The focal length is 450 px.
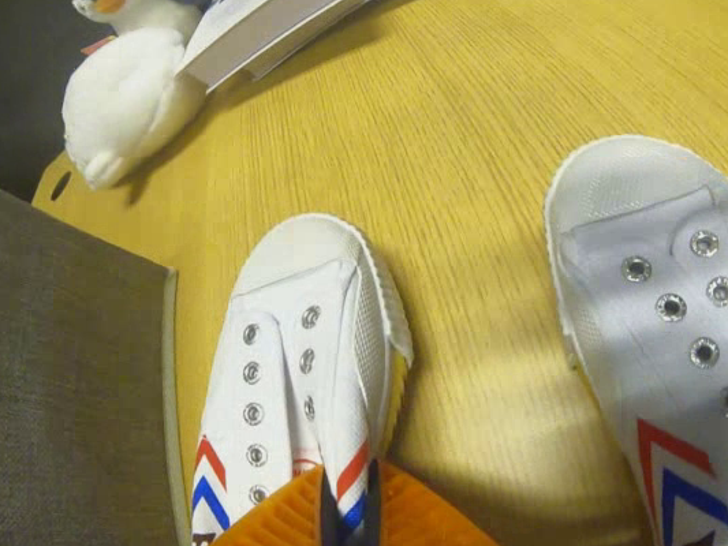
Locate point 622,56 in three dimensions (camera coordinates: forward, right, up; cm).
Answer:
(19.1, 14.4, 14.0)

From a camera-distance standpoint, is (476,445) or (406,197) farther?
(406,197)

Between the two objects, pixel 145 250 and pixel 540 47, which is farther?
pixel 145 250

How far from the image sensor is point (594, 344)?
0.387 feet

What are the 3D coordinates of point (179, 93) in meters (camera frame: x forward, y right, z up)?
(0.342, -0.160, 0.184)

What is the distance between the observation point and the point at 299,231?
18.6cm

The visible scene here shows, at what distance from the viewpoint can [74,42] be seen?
0.543m

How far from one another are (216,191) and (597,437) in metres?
0.302

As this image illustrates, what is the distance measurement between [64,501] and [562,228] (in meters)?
0.251

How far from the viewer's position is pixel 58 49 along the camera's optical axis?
21.35 inches

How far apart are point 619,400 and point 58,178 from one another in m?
0.820

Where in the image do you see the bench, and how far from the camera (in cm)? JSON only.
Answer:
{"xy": [501, 141], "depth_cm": 21.1}

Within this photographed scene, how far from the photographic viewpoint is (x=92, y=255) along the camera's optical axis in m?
0.238

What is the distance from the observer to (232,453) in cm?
14.4

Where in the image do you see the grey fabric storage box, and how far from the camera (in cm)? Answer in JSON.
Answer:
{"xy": [37, 414], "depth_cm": 16.3}

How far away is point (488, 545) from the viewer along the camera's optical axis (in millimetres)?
86

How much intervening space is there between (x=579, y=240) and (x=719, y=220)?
4.9 centimetres

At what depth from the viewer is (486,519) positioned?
0.149 metres

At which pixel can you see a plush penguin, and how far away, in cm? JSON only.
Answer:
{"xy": [126, 78], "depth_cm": 32.2}

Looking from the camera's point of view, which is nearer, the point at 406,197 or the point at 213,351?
the point at 406,197
